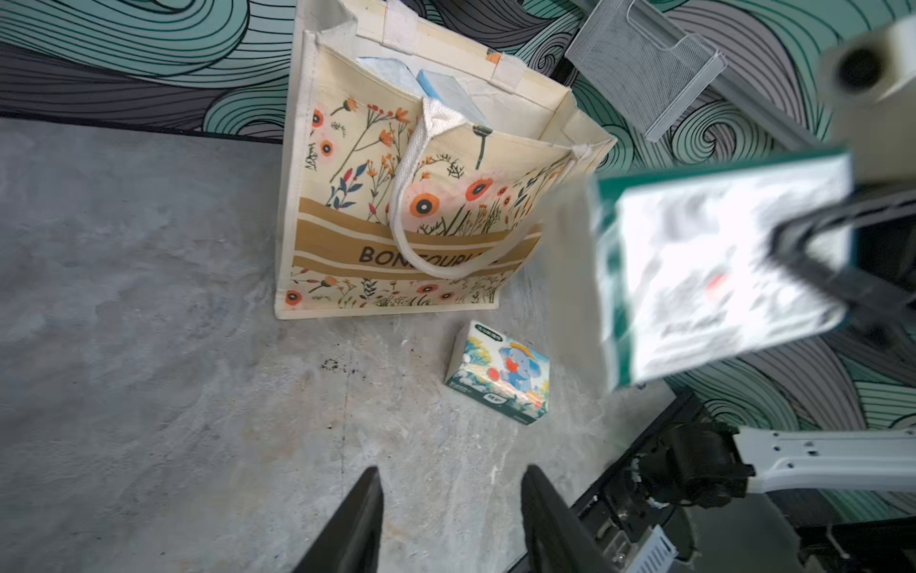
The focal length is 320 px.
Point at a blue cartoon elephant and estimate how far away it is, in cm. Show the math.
Position in the image: (523, 368)
Edges: (499, 353), (534, 377)
Span in the image = √((534 − 499)² + (377 − 353)²) = 42 px
True span ≈ 6.1 cm
Distance = focal length × true span ÷ span in the image = 320 × 6.1 ÷ 42 = 46.5 cm
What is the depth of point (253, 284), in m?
0.42
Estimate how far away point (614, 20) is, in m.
0.67
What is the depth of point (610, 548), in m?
0.43
